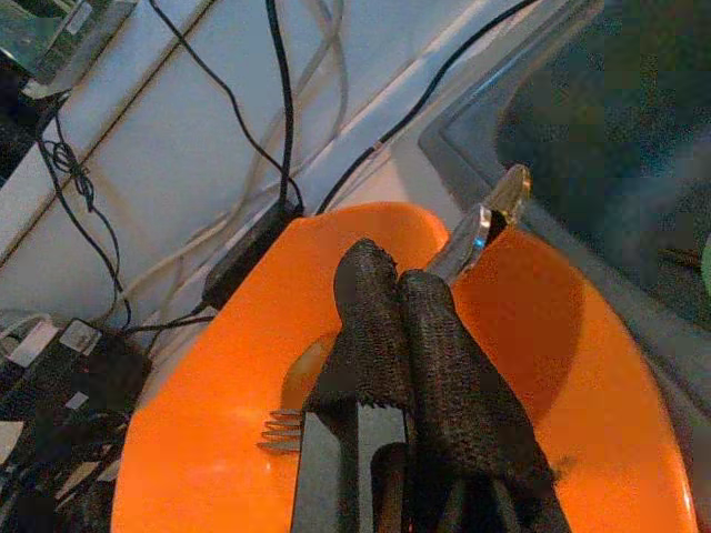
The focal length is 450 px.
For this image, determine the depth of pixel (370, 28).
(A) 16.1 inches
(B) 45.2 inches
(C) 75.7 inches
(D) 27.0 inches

A

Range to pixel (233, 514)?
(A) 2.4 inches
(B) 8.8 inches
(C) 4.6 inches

B

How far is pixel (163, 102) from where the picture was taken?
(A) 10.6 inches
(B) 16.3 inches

B

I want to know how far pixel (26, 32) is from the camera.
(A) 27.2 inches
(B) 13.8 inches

B

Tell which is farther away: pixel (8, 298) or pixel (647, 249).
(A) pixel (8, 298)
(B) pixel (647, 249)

A

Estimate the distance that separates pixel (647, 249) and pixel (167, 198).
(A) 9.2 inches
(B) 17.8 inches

B

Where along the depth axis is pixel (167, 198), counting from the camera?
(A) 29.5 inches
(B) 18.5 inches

B

